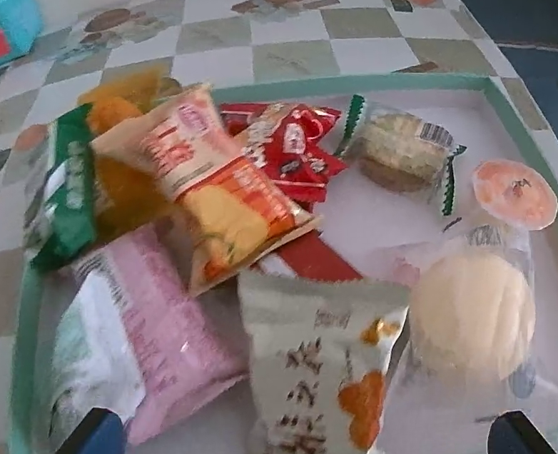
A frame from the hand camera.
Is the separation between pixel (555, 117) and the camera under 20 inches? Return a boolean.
True

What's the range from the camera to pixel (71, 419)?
I'd say 5.5 inches.

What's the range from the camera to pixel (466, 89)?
Its depth is about 11.1 inches.

